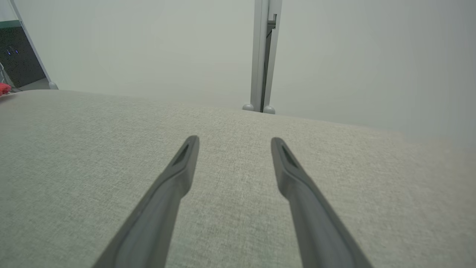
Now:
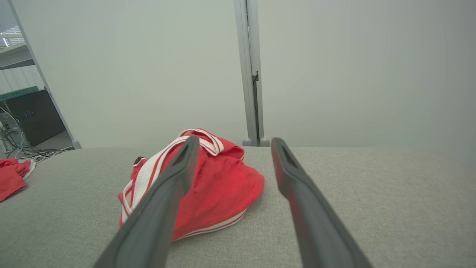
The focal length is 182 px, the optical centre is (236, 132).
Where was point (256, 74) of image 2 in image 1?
[273, 19]
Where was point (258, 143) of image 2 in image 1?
[261, 110]
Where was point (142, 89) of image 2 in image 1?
[126, 25]
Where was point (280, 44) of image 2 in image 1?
out of view
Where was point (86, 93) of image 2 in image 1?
[62, 25]
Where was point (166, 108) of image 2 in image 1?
[154, 54]
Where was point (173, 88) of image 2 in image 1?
[164, 28]
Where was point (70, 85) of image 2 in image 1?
[44, 14]
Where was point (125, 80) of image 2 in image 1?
[107, 12]
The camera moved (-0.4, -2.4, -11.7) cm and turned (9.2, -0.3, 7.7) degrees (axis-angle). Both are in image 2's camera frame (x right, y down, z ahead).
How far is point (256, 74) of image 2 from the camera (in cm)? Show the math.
Match in image 1: (273, 19)
Lens distortion: small
Without the rotation = (273, 19) rotated by (-9.2, 0.3, -7.7) degrees = (259, 52)
Parallax in y = 52 - 74 = -22 px
Pixels from centre = 52 - 132 = -80 px
Depth = (focal length · move down - pixels from centre · move ahead) / parallax = (182 · (-2.4) - (-80) · (-11.7)) / (-22) = (-436.8 - 936) / (-22) = -1372.8 / (-22) = 62.4 cm
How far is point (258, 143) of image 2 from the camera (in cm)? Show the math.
Match in image 1: (261, 110)
Lens distortion: small
Without the rotation = (261, 110) rotated by (-9.2, 0.3, -7.7) degrees = (261, 136)
Parallax in y = 136 - 143 = -7 px, too small to triangulate
Estimated depth ≈ 74.2 cm
